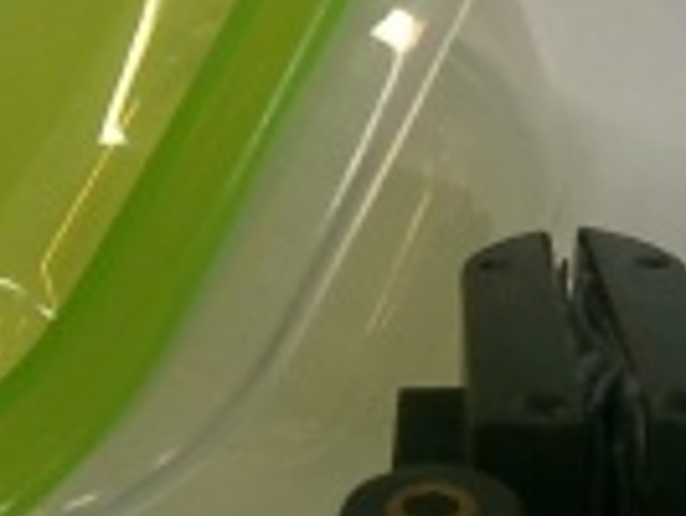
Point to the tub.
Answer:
(229, 286)

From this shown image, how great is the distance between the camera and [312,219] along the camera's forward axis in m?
0.128

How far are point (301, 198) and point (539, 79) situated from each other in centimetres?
3.0

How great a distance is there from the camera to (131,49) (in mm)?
173

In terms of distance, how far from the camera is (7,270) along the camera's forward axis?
16.9 centimetres

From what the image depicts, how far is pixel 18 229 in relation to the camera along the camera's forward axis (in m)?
0.171

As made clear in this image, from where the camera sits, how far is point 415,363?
11.3 cm

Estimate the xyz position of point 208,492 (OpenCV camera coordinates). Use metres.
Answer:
(-0.014, 0.025, 0.121)

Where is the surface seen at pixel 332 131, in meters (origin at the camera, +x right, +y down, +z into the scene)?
(-0.001, -0.015, 0.132)

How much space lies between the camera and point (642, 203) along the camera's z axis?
123 mm

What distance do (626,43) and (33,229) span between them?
0.295ft

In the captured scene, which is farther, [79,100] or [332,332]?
[79,100]

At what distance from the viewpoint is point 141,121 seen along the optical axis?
6.59 inches

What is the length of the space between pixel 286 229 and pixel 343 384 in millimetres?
21

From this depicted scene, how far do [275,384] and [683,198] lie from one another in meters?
0.049

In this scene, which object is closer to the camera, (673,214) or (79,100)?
(673,214)

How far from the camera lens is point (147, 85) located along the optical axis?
0.169 metres

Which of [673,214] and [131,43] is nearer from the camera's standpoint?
[673,214]
